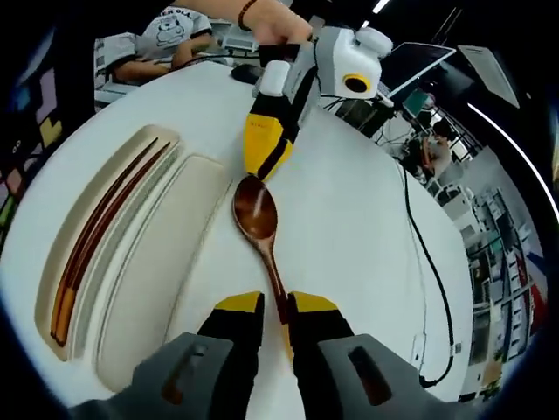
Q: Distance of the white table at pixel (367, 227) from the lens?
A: I'd say 8.9 in.
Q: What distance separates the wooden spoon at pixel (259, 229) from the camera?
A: 6.0 in, roughly.
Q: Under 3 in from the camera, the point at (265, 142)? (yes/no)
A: No.
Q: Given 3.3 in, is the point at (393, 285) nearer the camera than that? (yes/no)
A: No.
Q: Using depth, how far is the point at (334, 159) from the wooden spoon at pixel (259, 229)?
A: About 7.6 in, straight-line.
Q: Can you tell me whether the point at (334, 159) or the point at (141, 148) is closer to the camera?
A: Closer: the point at (141, 148)
